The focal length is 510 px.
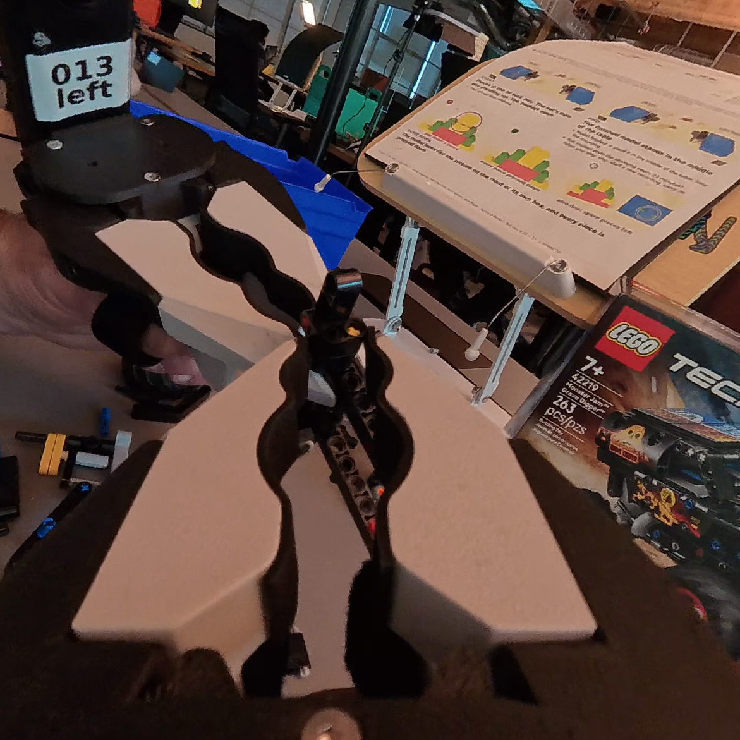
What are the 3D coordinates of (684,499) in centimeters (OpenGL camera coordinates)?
(18.8, -7.9, -31.9)

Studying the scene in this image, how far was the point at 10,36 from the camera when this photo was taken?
6.48 inches

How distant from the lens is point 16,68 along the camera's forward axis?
0.573 ft

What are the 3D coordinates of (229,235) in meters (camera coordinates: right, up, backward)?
(-0.053, 0.050, -0.188)

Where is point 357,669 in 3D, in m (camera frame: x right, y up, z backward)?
(-0.007, -0.141, -0.234)

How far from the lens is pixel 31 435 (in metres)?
0.261

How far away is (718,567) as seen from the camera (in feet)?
1.055

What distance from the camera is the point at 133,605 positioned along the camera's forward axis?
0.205 feet

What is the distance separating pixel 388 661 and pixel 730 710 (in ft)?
0.634

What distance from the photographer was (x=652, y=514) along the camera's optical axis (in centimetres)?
32.9

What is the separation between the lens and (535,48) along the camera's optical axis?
1.912ft

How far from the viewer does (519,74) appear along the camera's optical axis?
21.47 inches

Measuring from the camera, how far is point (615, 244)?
0.402 m
